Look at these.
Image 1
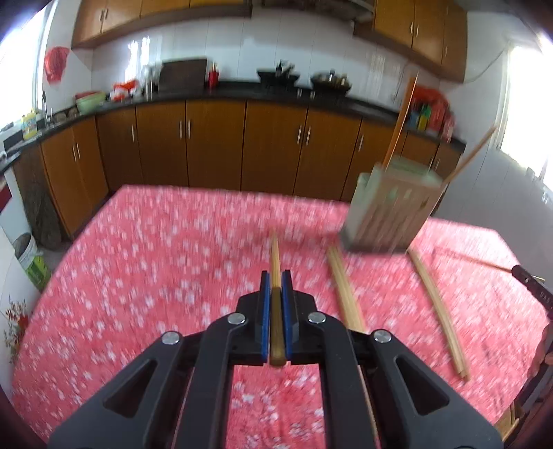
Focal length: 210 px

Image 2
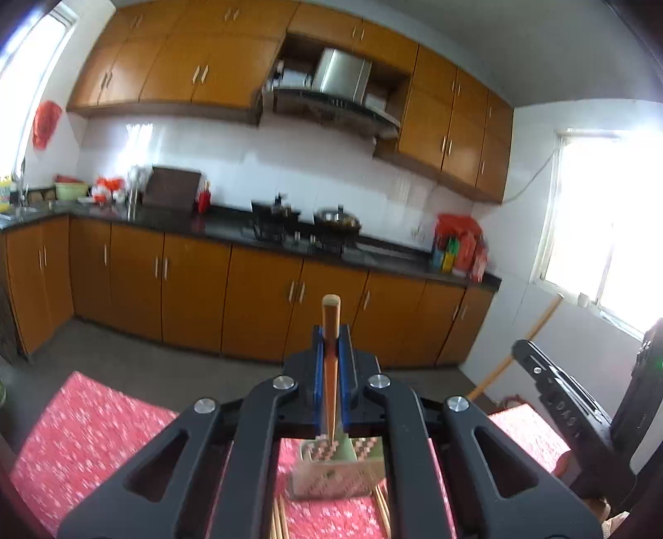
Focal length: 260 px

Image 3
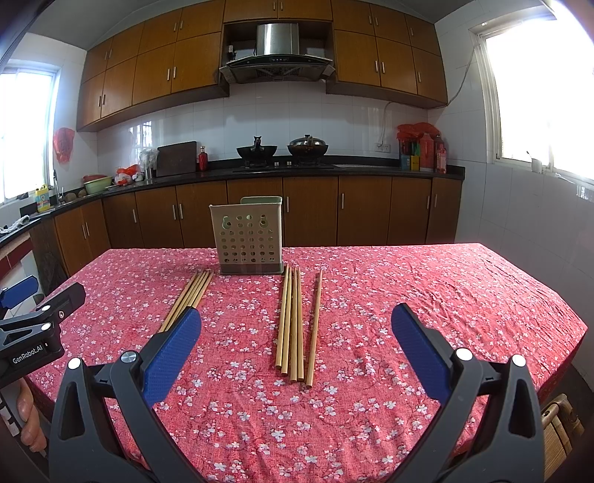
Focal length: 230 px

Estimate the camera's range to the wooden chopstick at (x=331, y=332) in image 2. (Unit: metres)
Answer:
0.107 m
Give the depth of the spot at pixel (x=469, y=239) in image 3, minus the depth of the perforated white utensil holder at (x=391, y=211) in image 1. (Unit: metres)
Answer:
1.282 m
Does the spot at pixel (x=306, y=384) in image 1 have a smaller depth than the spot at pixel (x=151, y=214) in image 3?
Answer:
yes
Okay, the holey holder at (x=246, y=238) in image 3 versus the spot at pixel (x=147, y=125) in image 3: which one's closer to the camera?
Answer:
the holey holder at (x=246, y=238) in image 3
